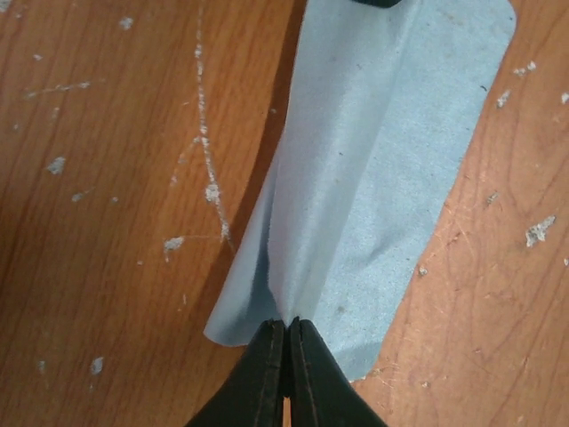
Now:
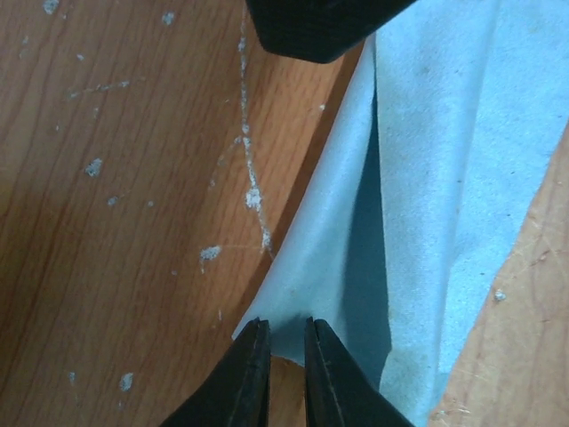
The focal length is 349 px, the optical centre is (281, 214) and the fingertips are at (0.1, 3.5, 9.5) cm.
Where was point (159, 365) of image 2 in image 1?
[128, 348]
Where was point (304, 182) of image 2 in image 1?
[259, 179]
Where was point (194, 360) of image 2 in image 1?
[161, 342]
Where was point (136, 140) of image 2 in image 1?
[98, 140]
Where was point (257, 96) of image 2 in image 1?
[214, 99]
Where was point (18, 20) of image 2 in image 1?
out of view
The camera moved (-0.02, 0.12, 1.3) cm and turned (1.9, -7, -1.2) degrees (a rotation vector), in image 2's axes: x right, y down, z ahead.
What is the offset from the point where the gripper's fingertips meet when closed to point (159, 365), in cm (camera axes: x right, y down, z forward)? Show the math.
In image 1: (128, 348)
Lens distortion: small, but there's too little parallax to triangulate reliably
Depth by eye ≈ 10.6 cm
Right of the camera = (x - centre x) * depth / focal length = (159 - 281) * 10.6 / 349 = -3.7 cm
Down from the camera = (y - centre y) * depth / focal length = (365 - 214) * 10.6 / 349 = 4.6 cm
From the fingertips = (right, down, depth) - fingertips = (-3.7, 4.6, 10.6) - (0.1, 3.5, 9.5) = (-3.8, 1.1, 1.1) cm
Would closing now pinch that exact spot? maybe
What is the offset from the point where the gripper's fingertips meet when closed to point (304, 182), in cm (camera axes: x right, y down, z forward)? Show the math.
In image 1: (259, 179)
Lens distortion: small
Without the rotation = (259, 179) rotated by (-1.9, 7, 1.2) degrees = (302, 191)
Disparity in y = 191 - 182 = 9 px, too small to triangulate
Depth by eye ≈ 10.3 cm
Right of the camera = (x - centre x) * depth / focal length = (304 - 281) * 10.3 / 349 = 0.7 cm
Down from the camera = (y - centre y) * depth / focal length = (182 - 214) * 10.3 / 349 = -0.9 cm
From the fingertips = (right, down, depth) - fingertips = (0.7, -0.9, 10.3) - (0.1, 3.5, 9.5) = (0.6, -4.4, 0.8) cm
Would closing now pinch that exact spot? no
